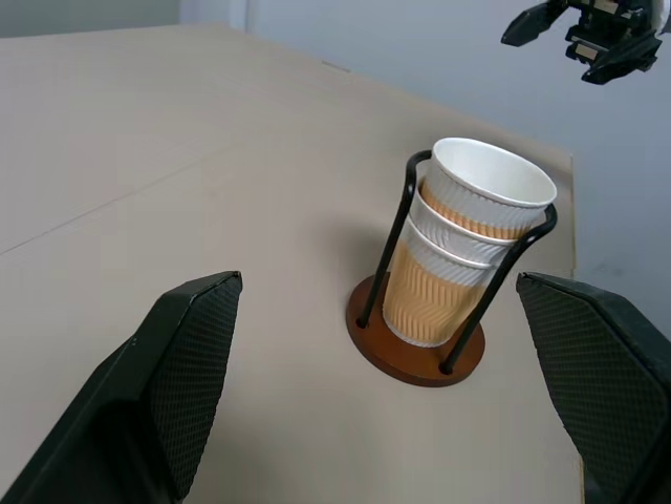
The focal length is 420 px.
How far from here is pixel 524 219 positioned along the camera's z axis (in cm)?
21.6

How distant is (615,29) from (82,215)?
0.484 metres

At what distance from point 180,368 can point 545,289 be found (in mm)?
77

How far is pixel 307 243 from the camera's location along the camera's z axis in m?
0.365

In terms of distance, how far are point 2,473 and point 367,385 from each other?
196 millimetres

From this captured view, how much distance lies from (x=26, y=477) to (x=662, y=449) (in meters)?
0.086

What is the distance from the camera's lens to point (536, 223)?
8.97 inches

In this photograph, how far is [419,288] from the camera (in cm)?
25.8

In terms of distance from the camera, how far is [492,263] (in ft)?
0.760

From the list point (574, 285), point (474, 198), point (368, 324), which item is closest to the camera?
point (574, 285)

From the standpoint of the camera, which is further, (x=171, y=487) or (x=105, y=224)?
(x=105, y=224)

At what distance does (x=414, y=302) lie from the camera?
26.6 cm

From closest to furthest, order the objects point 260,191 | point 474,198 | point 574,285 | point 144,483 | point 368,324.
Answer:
point 144,483 → point 574,285 → point 474,198 → point 368,324 → point 260,191

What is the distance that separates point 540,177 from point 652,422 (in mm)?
209

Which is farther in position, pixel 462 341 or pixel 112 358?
pixel 462 341

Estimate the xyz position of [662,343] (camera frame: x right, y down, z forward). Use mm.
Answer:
(52, 14, 65)

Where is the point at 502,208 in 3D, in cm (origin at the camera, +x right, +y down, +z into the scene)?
(8.5, -2.3, 21.0)

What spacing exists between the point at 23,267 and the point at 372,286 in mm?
244

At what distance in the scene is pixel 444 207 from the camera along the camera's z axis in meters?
0.226

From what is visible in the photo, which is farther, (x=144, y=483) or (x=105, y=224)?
(x=105, y=224)

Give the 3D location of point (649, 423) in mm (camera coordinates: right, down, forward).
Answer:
(47, 25, 60)

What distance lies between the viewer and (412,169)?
0.242 metres

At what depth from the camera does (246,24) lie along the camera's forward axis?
98.3 cm
